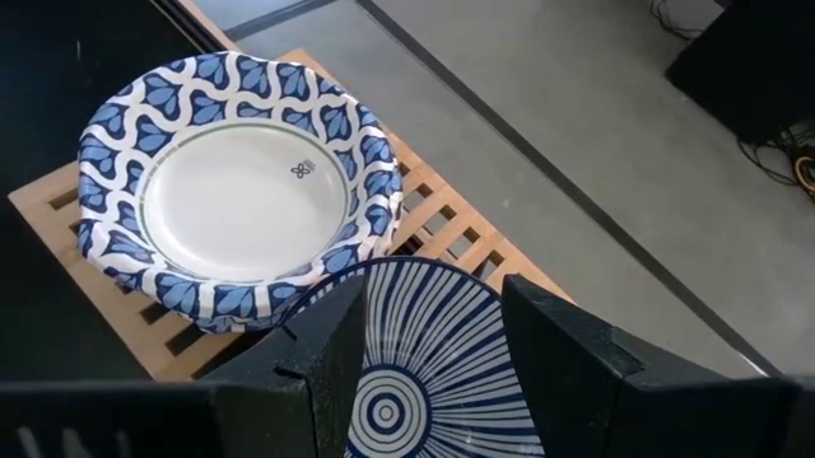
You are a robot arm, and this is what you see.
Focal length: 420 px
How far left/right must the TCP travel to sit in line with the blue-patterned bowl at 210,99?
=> 14.8 cm left
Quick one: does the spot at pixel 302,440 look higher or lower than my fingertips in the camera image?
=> Lower
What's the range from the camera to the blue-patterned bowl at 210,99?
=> Around 28.9 cm
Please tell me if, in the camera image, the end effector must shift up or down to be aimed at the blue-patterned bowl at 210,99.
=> Up
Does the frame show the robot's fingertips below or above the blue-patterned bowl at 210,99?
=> Below
